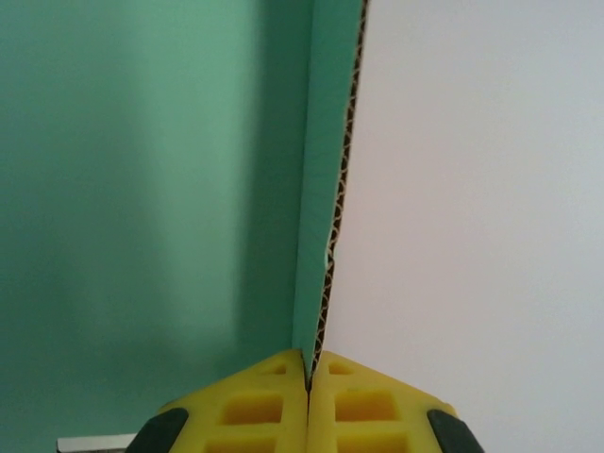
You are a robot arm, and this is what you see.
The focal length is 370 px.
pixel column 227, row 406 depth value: 6.8 centimetres
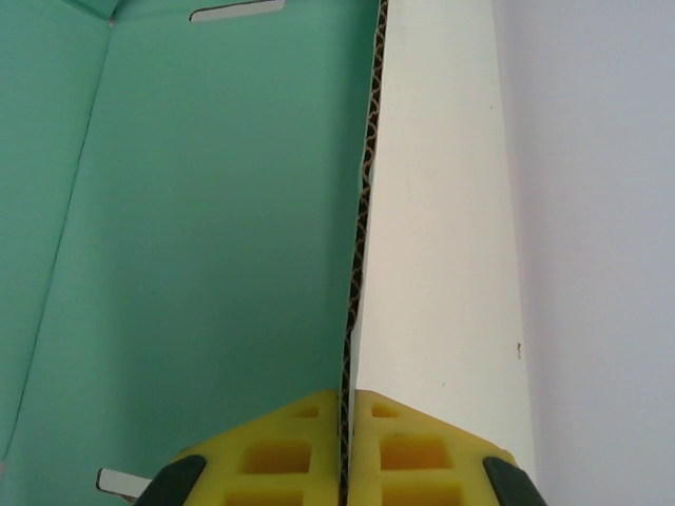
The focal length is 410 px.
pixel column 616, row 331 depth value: 46.5 centimetres
